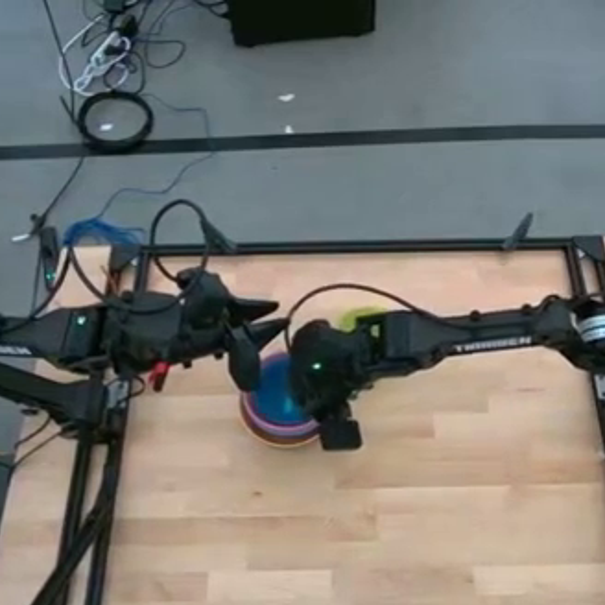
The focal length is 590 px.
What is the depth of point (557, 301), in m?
0.69
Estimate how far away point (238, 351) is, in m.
0.69
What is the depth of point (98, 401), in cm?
92.0
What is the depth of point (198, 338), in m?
0.71
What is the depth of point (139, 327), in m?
0.62
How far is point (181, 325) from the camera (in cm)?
71.1
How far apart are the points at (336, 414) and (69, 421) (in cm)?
41.1
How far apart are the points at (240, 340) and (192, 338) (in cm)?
6.1
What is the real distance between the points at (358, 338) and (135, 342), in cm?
26.8
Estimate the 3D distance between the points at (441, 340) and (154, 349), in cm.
33.3
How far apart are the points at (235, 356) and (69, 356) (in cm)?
18.4
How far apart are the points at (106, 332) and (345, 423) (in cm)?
34.2
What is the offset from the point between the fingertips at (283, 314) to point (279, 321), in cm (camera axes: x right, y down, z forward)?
-0.2, 1.0, -2.6
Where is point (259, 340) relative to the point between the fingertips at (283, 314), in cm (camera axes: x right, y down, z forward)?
-2.7, 3.4, -3.6
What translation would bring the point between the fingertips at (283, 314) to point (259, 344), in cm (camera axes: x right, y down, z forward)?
-2.7, 3.9, -3.5
